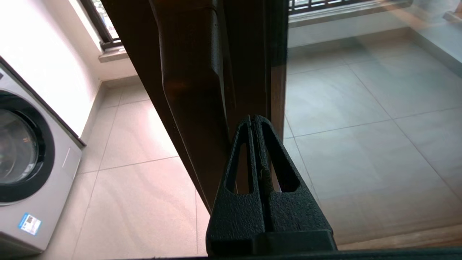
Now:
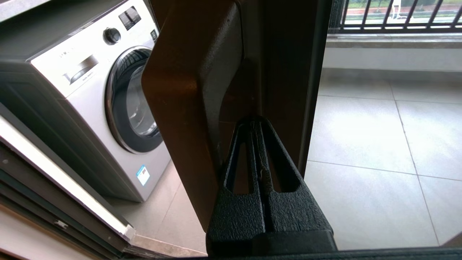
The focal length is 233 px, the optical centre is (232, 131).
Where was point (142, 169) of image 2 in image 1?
[25, 218]
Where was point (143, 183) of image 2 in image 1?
[33, 232]
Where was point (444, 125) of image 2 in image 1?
[303, 91]
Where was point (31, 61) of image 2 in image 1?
out of view
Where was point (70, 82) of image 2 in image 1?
out of view
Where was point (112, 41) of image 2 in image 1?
out of view
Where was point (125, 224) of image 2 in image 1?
out of view
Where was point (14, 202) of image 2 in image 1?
out of view
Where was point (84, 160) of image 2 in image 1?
out of view
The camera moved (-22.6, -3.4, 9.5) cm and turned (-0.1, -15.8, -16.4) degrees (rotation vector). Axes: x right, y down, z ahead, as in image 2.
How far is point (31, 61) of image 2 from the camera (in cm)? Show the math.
Same point in image 1: out of view, so can't triangulate
Depth: about 66.4 cm
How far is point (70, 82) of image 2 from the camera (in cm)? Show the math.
Same point in image 1: out of view, so can't triangulate
Depth: about 74.9 cm
